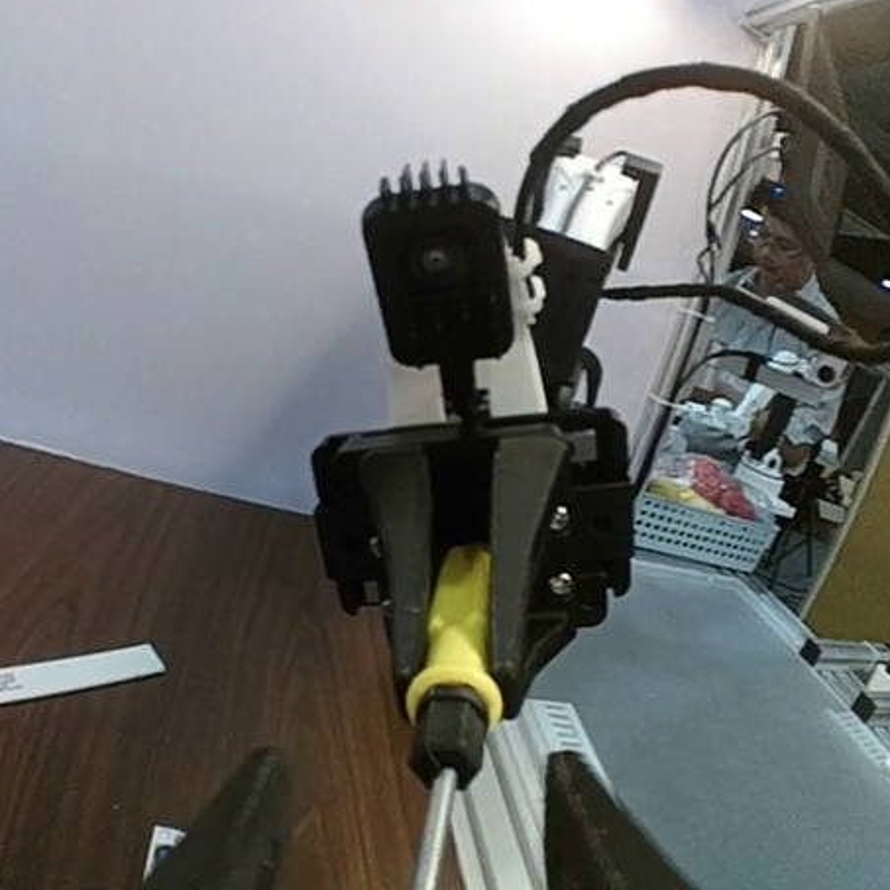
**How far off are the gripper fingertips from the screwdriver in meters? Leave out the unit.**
0.027

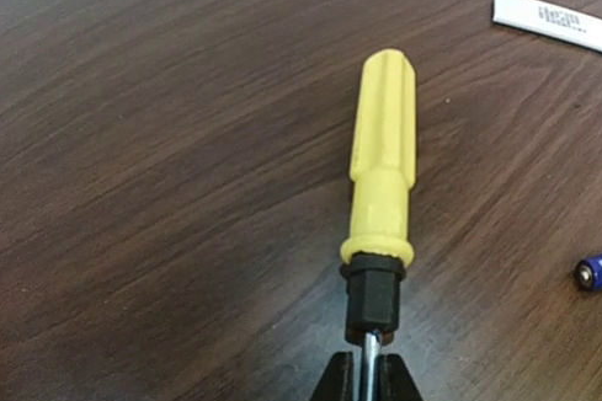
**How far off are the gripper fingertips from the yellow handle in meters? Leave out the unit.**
0.063

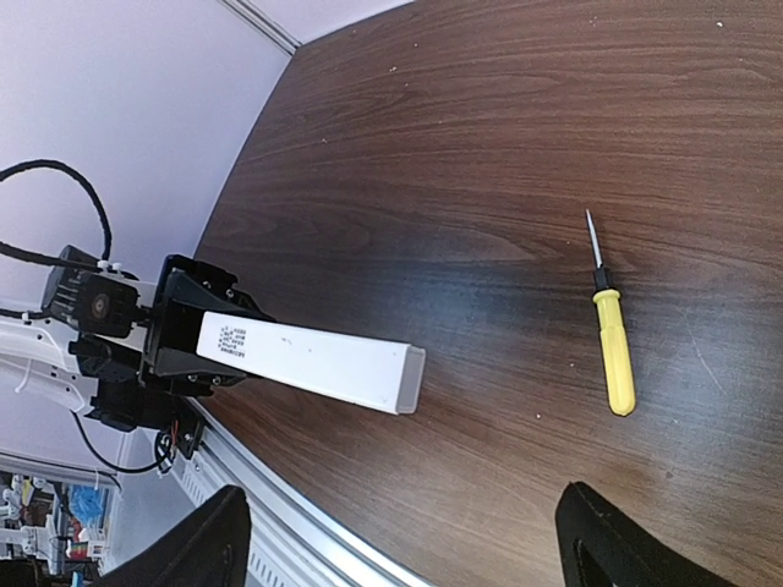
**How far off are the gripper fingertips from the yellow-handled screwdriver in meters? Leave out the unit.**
0.216

